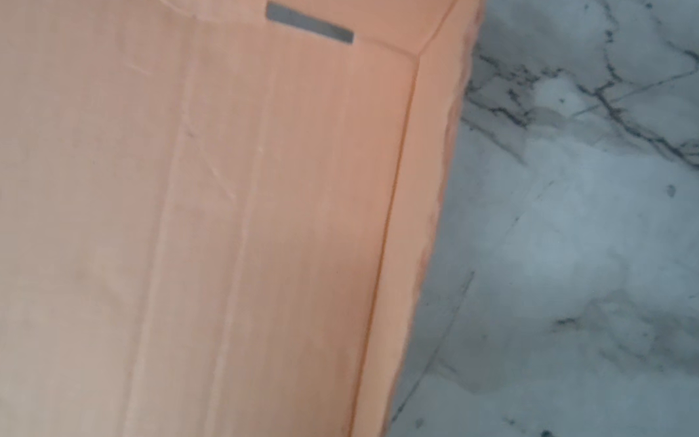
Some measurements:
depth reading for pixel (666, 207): 11 centimetres.
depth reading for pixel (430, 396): 11 centimetres.
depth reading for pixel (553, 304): 11 centimetres.
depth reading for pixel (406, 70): 11 centimetres.
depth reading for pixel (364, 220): 11 centimetres.
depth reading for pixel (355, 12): 11 centimetres.
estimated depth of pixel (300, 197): 10 centimetres.
